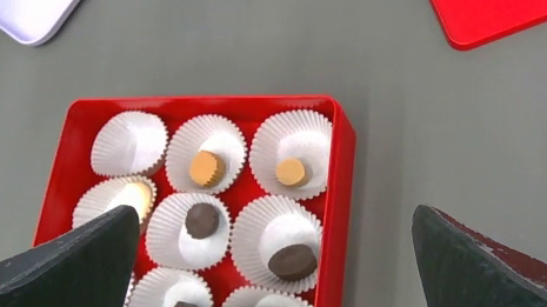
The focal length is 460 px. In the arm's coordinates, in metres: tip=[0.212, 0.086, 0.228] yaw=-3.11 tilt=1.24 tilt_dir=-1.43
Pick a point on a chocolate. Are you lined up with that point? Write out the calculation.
Chocolate: at (294, 260)
Where the gripper would land, going straight down: (373, 275)
Offset right in the image ≈ -0.055 m
Offset up in the image ≈ 0.011 m
Image right, in the arm's axes = (cos(yaw), sin(yaw)) = (cos(-3.11), sin(-3.11)) = (-1.000, -0.032)
Image up, in the arm's axes = (-sin(yaw), cos(yaw)) = (0.032, -1.000)
Move = offset right × image right + offset up × image up = -0.055 × (-1.000, -0.032) + 0.011 × (0.032, -1.000) = (0.055, -0.009) m
New position = tip + move = (0.212, 0.086) + (0.055, -0.009) = (0.267, 0.077) m
Length of the move = √(0.055² + (-0.009)²) = 0.056 m
Lined up (within 0.02 m)? 0.056 ≥ 0.02, so no
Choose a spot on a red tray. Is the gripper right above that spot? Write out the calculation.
Red tray: at (72, 177)
Where the gripper would land, going straight down: (373, 275)
Offset right in the image ≈ -0.256 m
Offset up in the image ≈ 0.089 m
Image right, in the arm's axes = (cos(yaw), sin(yaw)) = (cos(-3.11), sin(-3.11)) = (-1.000, -0.032)
Image up, in the arm's axes = (-sin(yaw), cos(yaw)) = (0.032, -1.000)
Move = offset right × image right + offset up × image up = -0.256 × (-1.000, -0.032) + 0.089 × (0.032, -1.000) = (0.259, -0.081) m
New position = tip + move = (0.212, 0.086) + (0.259, -0.081) = (0.471, 0.005) m
Length of the move = √(0.259² + (-0.081)²) = 0.271 m
Lined up (within 0.02 m)? 0.271 ≥ 0.02, so no
